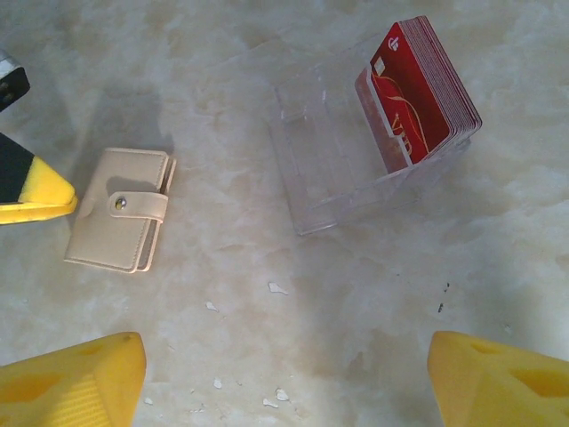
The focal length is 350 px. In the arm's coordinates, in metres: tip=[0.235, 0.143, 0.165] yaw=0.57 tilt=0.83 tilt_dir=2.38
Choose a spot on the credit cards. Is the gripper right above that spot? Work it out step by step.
Credit cards: at (418, 89)
Where the gripper would land: (343, 346)
Error right in the image ≈ 0.060 m
Error up in the image ≈ 0.141 m
Image right, in the arm's axes = (cos(yaw), sin(yaw)) = (cos(0.57), sin(0.57)) = (0.842, 0.540)
Image up, in the arm's axes = (-sin(yaw), cos(yaw)) = (-0.540, 0.842)
Move = error right × image right + error up × image up = 0.060 × (0.842, 0.540) + 0.141 × (-0.540, 0.842) = (-0.026, 0.151) m
Target = tip + move = (0.235, 0.143) + (-0.026, 0.151) = (0.209, 0.294) m
Distance to move = √((-0.026)² + 0.151²) = 0.153 m
Lined up (within 0.02 m)? 0.153 ≥ 0.02, so no
